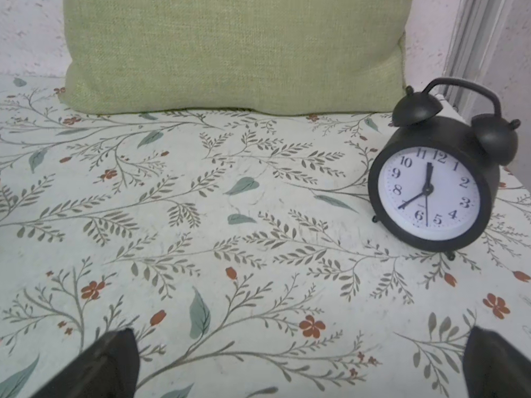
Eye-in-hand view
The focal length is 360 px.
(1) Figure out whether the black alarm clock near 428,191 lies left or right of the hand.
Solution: right
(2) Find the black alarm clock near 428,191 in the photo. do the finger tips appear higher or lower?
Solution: lower
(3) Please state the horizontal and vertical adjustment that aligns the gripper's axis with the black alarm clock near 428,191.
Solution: 91 mm to the right and 50 mm down
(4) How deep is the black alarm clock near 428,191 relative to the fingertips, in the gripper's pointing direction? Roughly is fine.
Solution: approx. 154 mm
